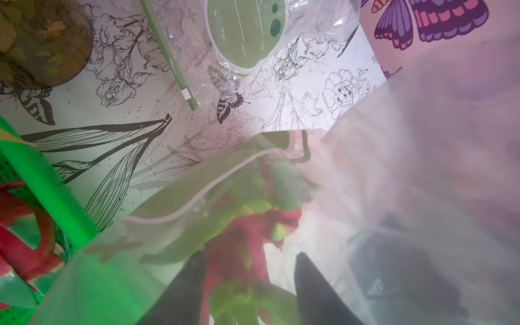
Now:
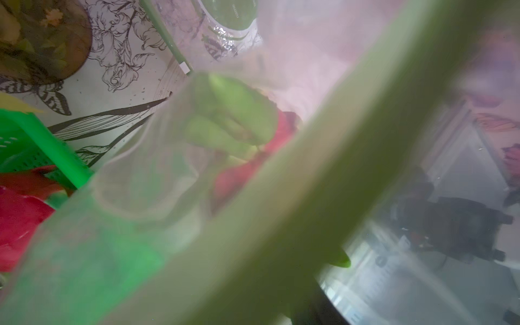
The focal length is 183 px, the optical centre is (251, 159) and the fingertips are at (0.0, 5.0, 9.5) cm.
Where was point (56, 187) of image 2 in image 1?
[24, 209]
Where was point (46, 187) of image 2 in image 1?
[13, 209]
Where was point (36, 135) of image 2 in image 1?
[12, 152]
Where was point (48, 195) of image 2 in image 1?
[14, 220]
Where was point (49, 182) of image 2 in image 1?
[16, 202]
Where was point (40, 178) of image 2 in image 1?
[5, 197]
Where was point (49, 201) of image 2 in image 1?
[14, 228]
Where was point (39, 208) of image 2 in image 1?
[0, 236]
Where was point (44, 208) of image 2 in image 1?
[6, 237]
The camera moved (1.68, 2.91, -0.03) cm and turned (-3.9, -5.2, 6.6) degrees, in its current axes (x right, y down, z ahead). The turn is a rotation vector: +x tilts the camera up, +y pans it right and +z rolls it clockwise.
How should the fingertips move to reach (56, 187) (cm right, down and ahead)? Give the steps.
Same point in image 1: (24, 209)
Lens distortion: small
Corrected for the turn = (24, 209) rotated by (3.9, 5.2, -6.6) degrees = (71, 214)
Disparity in y = 214 - 187 = 27 px
Pixels from centre = 214 - 159 = 55 px
Depth = (focal length · move down - pixels from centre · move ahead) / disparity = (183 · 2.91 - 55 · (-0.03)) / 27 = (532.53 - (-1.65)) / 27 = 534.18 / 27 = 19.8 cm
Right of the camera ≈ -21.3 cm
Down from the camera ≈ 2.9 cm
Offset = (right, down, depth) - fingertips = (-21.3, 2.9, 19.8) - (0.0, 5.0, 9.5) = (-21.3, -2.1, 10.3) cm
Would closing now pinch that exact spot? no
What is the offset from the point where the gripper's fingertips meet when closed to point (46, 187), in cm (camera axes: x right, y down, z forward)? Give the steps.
Same point in image 1: (13, 209)
Lens distortion: small
Corrected for the turn = (13, 209) rotated by (3.9, 5.2, -6.6) degrees = (62, 214)
Disparity in y = 214 - 187 = 27 px
Pixels from centre = 214 - 159 = 55 px
Depth = (focal length · move down - pixels from centre · move ahead) / disparity = (183 · 2.91 - 55 · (-0.03)) / 27 = (532.53 - (-1.65)) / 27 = 534.18 / 27 = 19.8 cm
Right of the camera ≈ -22.3 cm
Down from the camera ≈ 2.9 cm
Offset = (right, down, depth) - fingertips = (-22.3, 2.9, 19.8) - (0.0, 5.0, 9.5) = (-22.3, -2.1, 10.3) cm
Would closing now pinch that exact spot? no
